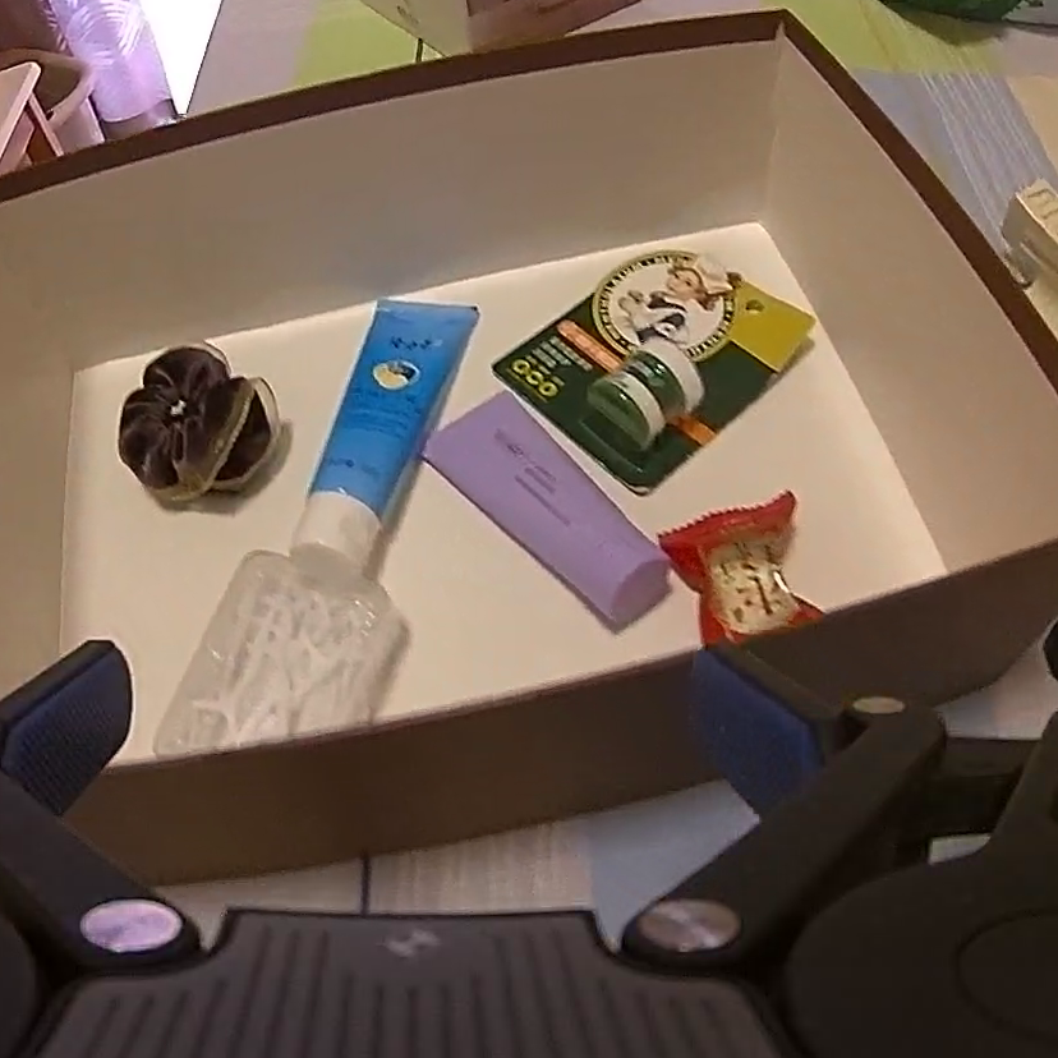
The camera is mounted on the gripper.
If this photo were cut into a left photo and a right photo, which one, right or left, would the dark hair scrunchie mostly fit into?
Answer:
left
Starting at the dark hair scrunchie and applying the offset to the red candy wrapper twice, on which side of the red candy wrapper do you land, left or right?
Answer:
right
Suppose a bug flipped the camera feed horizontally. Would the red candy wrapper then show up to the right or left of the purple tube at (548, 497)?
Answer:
left
